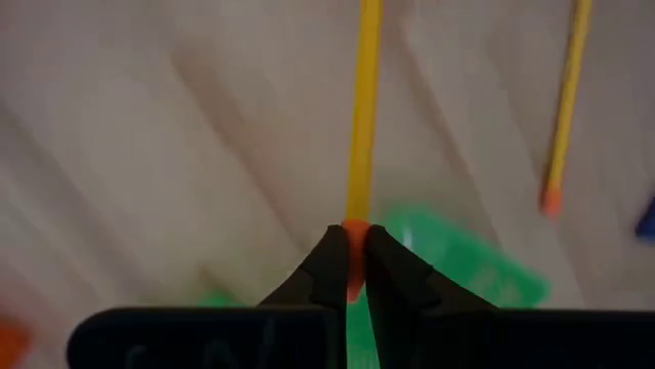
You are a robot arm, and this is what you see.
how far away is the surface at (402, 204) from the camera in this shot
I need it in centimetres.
It's about 25.1 centimetres away.

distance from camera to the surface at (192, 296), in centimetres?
Estimated at 26.4 centimetres.

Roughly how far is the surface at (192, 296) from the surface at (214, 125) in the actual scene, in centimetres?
roughly 13.8 centimetres

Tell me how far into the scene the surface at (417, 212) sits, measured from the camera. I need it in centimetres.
That's 25.2 centimetres.

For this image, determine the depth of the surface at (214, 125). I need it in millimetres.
The camera is 228 millimetres from the surface at (214, 125).

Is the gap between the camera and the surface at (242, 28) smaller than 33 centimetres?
Yep.

